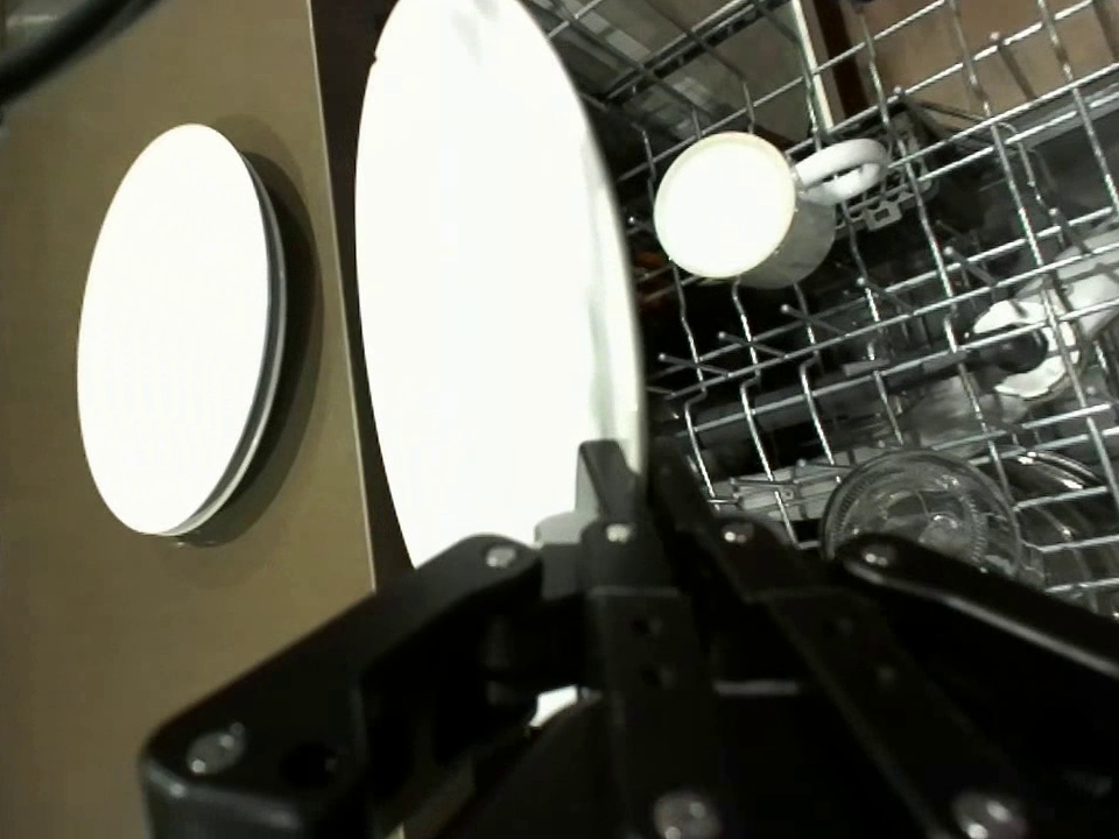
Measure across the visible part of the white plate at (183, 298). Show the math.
Physical size ≈ 19.2 cm
Edges: (151, 532), (213, 129)
Apparent size = sqrt((213 - 151)^2 + (532 - 129)^2) = 408 px
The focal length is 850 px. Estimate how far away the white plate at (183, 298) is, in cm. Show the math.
Depth = focal length * physical size / apparent size = 850 * 19.2 / 408 = 40.0 cm
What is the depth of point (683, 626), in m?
0.099
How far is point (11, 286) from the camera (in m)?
0.680
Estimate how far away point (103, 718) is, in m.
0.500
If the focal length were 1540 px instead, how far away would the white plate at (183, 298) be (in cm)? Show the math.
Depth = focal length * physical size / apparent size = 1540 * 19.2 / 408 = 72.5 cm
